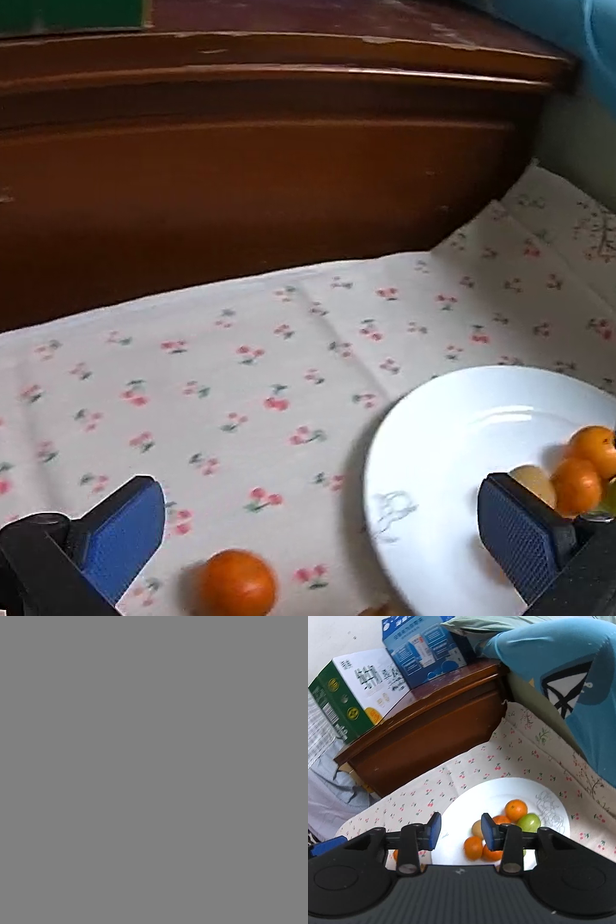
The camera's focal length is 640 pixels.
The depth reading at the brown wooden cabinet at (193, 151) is 0.389 m.
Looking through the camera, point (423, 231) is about 0.495 m away.
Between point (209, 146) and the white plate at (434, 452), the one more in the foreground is the white plate at (434, 452).
